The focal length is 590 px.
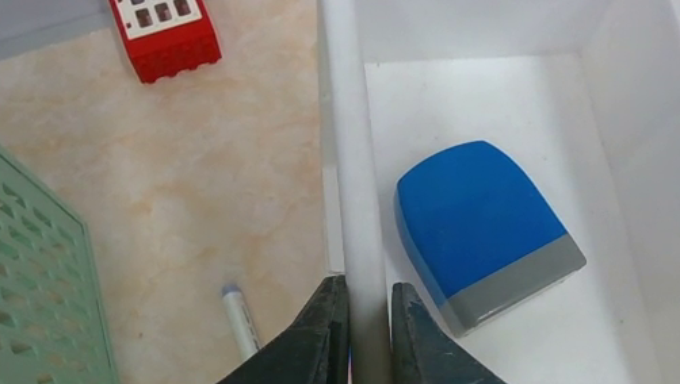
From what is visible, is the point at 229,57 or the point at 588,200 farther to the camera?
the point at 229,57

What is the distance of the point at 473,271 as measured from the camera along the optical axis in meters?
0.164

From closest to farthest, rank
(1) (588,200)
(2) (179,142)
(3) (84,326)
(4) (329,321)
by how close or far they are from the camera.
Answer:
(4) (329,321)
(1) (588,200)
(3) (84,326)
(2) (179,142)

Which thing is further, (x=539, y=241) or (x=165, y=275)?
(x=165, y=275)

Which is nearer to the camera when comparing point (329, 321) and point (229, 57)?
point (329, 321)

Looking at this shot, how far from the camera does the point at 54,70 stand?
0.459m

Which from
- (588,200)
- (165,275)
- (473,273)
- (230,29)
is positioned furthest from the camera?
(230,29)

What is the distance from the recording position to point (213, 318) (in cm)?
38.5

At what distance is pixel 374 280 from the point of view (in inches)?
5.05

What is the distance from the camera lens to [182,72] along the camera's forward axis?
18.09 inches

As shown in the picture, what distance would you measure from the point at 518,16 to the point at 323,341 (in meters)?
0.143

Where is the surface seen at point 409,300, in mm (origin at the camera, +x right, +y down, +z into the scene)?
(15, 23, 123)

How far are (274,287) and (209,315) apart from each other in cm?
4.6

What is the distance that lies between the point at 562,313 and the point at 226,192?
0.286 meters

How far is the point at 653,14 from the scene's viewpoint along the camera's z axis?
173mm

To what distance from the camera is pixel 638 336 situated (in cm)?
17.7

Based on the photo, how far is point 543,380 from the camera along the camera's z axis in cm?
17.3

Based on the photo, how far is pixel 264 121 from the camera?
0.443 metres

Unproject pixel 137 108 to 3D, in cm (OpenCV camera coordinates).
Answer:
(-15.0, -6.1, 44.6)

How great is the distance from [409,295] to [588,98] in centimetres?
11.8

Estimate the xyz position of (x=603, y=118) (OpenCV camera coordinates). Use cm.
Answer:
(9.0, -2.5, 19.6)

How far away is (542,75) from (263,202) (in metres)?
0.249

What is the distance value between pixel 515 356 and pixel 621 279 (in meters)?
0.043
